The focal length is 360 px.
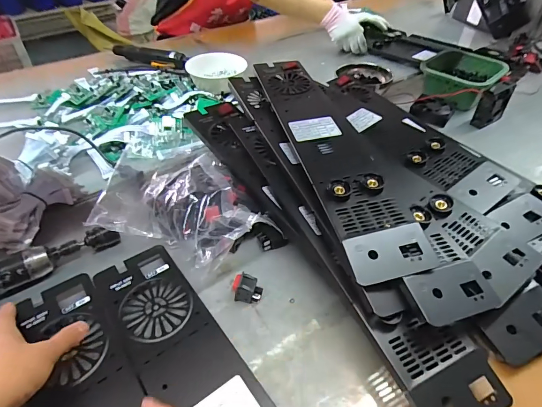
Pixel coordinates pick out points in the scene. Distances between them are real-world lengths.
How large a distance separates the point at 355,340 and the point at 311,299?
0.07 m

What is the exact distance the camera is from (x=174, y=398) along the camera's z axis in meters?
0.36

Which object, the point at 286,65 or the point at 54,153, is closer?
the point at 54,153

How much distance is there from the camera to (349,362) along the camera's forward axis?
1.319ft

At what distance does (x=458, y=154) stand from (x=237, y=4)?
39.46 inches

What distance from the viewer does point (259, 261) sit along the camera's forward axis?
0.50 m

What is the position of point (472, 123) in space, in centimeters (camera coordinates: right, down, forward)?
(43.3, -17.1, 77.4)

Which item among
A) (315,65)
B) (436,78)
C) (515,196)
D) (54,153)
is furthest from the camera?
(315,65)

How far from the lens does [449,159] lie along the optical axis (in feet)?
1.80

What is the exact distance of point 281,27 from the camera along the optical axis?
1298 millimetres

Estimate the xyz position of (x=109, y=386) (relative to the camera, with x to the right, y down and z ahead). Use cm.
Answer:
(-16.3, 18.4, 36.3)

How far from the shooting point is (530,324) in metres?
0.41

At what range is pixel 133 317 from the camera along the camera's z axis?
0.42 metres

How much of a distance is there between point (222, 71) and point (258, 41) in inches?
23.34

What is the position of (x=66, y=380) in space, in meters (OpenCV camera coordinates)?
(-0.210, 0.181, 0.371)

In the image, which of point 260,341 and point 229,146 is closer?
point 260,341

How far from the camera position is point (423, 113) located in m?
0.77

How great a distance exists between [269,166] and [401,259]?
0.23 meters

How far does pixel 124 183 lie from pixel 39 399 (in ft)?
1.00

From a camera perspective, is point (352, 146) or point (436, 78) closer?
point (352, 146)

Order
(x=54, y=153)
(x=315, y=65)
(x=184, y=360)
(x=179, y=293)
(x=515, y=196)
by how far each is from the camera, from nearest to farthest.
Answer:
(x=184, y=360) < (x=179, y=293) < (x=515, y=196) < (x=54, y=153) < (x=315, y=65)

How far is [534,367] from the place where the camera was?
39.7 cm

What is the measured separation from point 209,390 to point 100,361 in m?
0.12
